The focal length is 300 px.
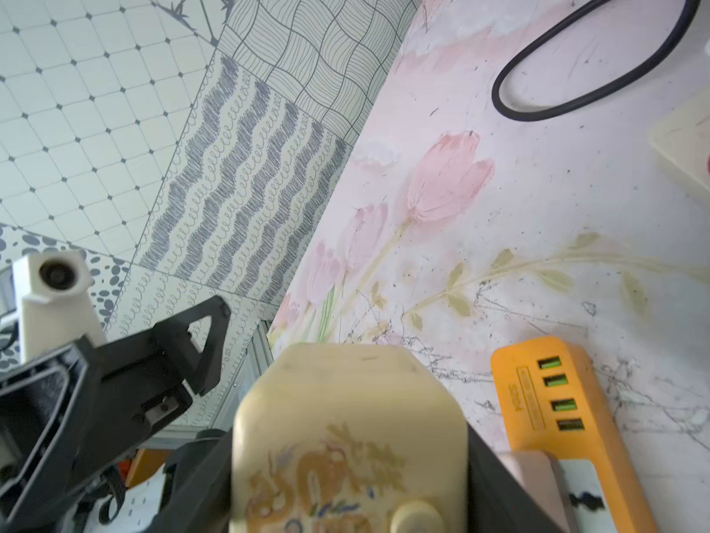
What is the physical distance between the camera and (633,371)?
0.180 metres

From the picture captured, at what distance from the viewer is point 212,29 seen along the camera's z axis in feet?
1.406

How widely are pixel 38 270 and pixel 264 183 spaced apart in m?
0.385

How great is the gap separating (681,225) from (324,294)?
0.383 m

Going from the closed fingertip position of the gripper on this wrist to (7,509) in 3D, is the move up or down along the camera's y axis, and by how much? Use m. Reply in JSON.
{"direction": "down", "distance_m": 0.052}

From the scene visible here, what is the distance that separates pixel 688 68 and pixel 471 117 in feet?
0.542

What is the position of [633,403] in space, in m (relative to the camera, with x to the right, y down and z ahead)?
(0.158, 0.072, 0.177)

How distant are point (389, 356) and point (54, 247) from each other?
0.584 meters

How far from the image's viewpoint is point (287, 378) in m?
0.075

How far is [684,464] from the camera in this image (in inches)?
6.21

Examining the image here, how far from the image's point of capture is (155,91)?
1.394 ft

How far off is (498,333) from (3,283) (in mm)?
355

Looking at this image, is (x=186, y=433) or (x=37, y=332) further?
(x=186, y=433)

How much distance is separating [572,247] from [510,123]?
13.8cm

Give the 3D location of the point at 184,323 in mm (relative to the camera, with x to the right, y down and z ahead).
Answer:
(-129, 40, 220)

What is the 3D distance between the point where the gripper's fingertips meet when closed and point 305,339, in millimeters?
392

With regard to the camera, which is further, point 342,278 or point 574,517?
point 342,278

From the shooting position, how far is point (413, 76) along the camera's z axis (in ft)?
1.490

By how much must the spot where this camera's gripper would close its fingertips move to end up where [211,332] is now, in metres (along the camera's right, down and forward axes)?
(-0.102, -0.004, 0.117)

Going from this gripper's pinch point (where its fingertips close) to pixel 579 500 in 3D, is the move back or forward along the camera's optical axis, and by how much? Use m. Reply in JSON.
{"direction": "forward", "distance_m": 0.064}

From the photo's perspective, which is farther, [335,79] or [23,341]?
[335,79]

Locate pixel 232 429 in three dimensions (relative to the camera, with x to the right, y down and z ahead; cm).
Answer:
(-3.7, 4.6, 8.9)

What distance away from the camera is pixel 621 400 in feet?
0.593

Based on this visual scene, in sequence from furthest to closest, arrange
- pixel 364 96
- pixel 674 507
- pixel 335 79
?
1. pixel 364 96
2. pixel 335 79
3. pixel 674 507

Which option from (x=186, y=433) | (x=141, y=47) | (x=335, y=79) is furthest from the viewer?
(x=186, y=433)

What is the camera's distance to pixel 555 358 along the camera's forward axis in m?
0.186

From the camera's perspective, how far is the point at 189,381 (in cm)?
22.9
